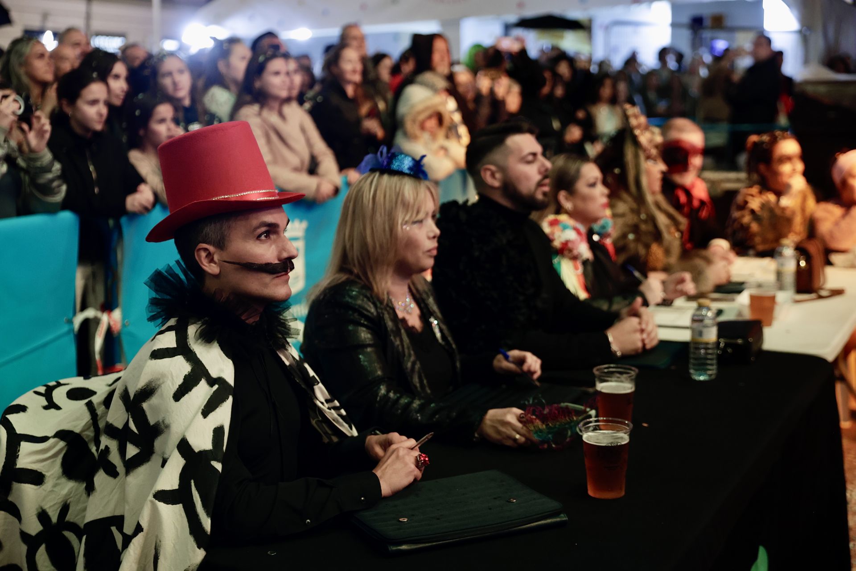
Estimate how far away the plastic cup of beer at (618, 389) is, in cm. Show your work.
Opposite edges: (614, 364), (615, 418)
Physical span ~ 13.8 cm
Apparent span = sqrt((615 - 614)**2 + (418 - 364)**2) = 54 px
Focal length ~ 850 px
Depth = focal length * physical span / apparent span = 850 * 13.8 / 54 = 217.2 cm
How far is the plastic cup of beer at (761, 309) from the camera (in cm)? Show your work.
Opposite edges: (764, 288), (764, 326)
Physical span ~ 15.5 cm
Apparent span = 326 - 288 = 38 px
Depth = focal length * physical span / apparent span = 850 * 15.5 / 38 = 346.7 cm
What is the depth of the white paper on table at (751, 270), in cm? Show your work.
Opposite edges: (730, 268), (775, 270)
Physical span ~ 25.0 cm
Apparent span = sqrt((775 - 730)**2 + (270 - 268)**2) = 45 px
Depth = focal length * physical span / apparent span = 850 * 25.0 / 45 = 472.2 cm
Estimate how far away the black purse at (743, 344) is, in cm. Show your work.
Opposite edges: (717, 341), (763, 341)
Physical span ~ 14.7 cm
Apparent span = 763 - 717 = 46 px
Depth = focal length * physical span / apparent span = 850 * 14.7 / 46 = 271.6 cm
